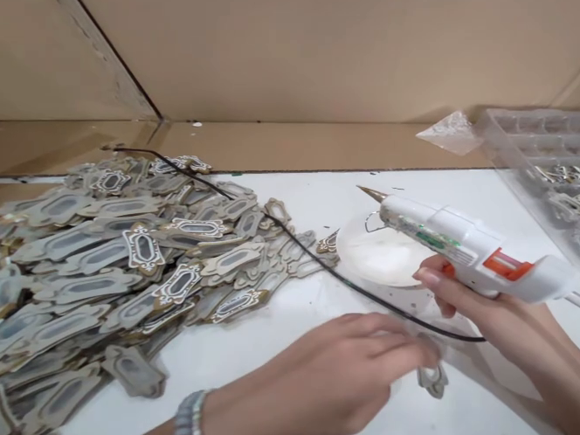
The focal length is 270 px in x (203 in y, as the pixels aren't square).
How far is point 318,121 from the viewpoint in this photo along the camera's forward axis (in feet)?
1.651

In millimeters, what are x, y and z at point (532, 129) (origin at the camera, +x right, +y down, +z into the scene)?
(428, -213, 407)

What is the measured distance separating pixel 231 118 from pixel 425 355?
53.7 cm

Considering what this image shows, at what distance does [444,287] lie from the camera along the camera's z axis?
0.487ft

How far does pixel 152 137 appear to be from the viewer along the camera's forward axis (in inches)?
19.99

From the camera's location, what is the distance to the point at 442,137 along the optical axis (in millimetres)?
441

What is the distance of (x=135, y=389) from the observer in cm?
23.5

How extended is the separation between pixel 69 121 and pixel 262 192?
1.152ft

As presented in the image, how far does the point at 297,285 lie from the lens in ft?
0.934

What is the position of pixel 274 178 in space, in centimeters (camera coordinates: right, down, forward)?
(-1.5, -7.2, 41.4)

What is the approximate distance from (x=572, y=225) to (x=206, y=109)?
59.3 centimetres

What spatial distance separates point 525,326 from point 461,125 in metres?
0.471

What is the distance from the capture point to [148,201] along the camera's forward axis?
0.992ft

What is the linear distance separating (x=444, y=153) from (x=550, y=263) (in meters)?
0.385

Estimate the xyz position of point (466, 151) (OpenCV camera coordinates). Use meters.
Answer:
(0.296, -0.150, 0.409)

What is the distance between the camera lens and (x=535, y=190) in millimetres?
310

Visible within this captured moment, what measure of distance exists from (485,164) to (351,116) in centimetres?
25.5

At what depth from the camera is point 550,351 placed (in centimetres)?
11.6
